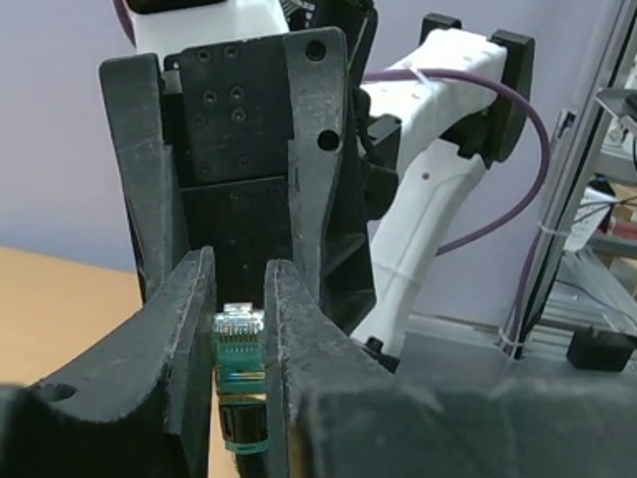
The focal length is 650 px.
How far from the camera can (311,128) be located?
0.688 feet

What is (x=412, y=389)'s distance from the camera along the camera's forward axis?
3.5 centimetres

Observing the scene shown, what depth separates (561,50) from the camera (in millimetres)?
757

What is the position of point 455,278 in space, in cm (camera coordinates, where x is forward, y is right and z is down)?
(89.5, 18.3, 5.2)

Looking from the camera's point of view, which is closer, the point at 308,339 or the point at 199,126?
the point at 308,339

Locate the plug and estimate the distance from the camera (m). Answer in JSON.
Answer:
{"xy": [239, 338], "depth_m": 0.134}

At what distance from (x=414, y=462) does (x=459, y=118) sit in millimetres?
491

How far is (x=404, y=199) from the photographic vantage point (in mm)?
570

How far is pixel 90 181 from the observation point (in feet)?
2.83

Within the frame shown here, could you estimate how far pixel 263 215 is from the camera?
0.751ft

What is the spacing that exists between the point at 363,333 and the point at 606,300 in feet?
2.23

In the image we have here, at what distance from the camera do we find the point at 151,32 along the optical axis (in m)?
0.23

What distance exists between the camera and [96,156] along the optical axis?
846 mm

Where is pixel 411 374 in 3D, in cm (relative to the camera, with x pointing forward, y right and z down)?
(81.4, 11.1, 16.4)

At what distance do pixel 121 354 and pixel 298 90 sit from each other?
14.4cm

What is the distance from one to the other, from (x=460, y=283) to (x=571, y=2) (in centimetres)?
37.7

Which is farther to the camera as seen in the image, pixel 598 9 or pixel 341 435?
pixel 598 9

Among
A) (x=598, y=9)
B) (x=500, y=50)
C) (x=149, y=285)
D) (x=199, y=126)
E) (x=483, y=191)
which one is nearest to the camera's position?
(x=149, y=285)
